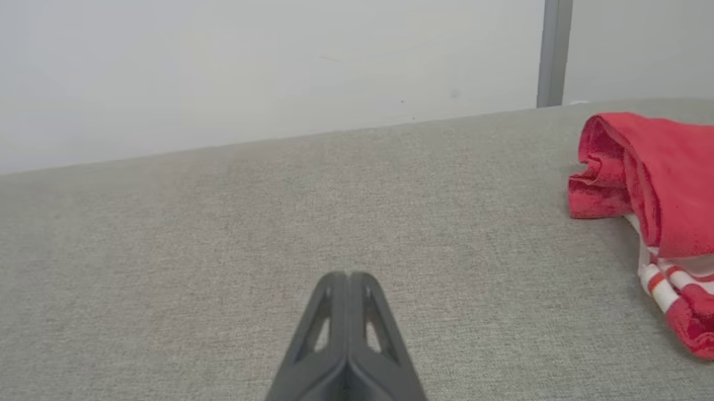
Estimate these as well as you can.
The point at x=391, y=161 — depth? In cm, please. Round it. 37 centimeters
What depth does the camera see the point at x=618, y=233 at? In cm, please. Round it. 28 centimeters
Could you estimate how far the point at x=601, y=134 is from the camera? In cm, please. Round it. 30 centimeters
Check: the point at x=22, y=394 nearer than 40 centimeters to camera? yes
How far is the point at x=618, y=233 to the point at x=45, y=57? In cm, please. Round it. 61 centimeters
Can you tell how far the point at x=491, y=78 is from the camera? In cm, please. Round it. 62 centimeters
